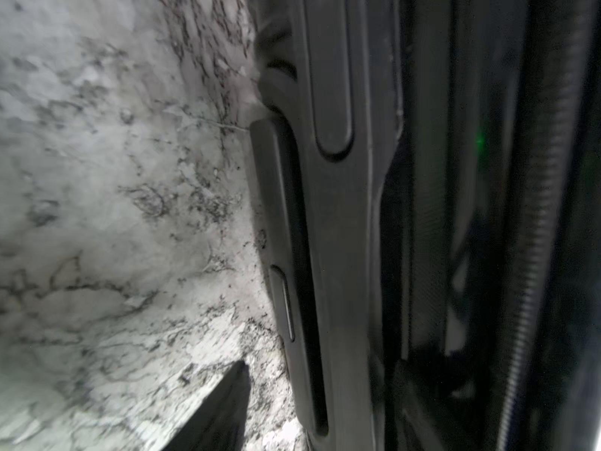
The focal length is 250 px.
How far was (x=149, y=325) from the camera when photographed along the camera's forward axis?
0.343 ft

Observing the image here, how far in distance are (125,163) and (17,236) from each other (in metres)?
0.03

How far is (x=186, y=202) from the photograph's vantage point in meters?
0.11

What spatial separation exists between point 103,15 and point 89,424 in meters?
0.13

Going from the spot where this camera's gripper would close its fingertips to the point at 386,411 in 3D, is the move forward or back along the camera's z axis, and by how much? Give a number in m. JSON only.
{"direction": "back", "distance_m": 0.027}

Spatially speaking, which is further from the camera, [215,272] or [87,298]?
[215,272]

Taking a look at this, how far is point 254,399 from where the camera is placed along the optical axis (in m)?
0.15

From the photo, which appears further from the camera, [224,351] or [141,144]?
[224,351]

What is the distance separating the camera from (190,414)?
0.12m

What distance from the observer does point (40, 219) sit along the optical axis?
0.08m

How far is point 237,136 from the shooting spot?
0.12 m

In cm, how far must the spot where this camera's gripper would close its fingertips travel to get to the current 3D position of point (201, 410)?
4.2

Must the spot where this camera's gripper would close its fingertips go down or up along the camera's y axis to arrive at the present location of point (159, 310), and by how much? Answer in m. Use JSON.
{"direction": "up", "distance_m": 0.020}

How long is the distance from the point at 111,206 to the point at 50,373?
0.173 ft

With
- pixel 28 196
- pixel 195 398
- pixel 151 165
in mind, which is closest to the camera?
pixel 28 196

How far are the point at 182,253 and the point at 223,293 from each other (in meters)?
0.03

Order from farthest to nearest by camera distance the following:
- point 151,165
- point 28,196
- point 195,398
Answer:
1. point 195,398
2. point 151,165
3. point 28,196

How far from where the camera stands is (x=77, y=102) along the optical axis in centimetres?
8.3

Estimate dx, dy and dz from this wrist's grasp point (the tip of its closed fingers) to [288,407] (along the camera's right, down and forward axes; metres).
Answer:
(-0.014, 0.067, 0.081)

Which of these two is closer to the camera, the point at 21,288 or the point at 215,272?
the point at 21,288

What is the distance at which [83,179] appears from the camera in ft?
0.28

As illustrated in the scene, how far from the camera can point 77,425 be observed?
3.60 inches

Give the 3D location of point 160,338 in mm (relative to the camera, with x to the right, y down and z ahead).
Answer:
(-58, 45, 109)

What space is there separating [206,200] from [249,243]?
32 millimetres

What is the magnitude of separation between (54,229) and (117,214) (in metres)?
0.02

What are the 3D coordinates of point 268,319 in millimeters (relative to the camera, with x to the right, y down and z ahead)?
(-19, 53, 152)

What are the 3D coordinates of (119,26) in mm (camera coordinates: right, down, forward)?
(-59, -61, 88)
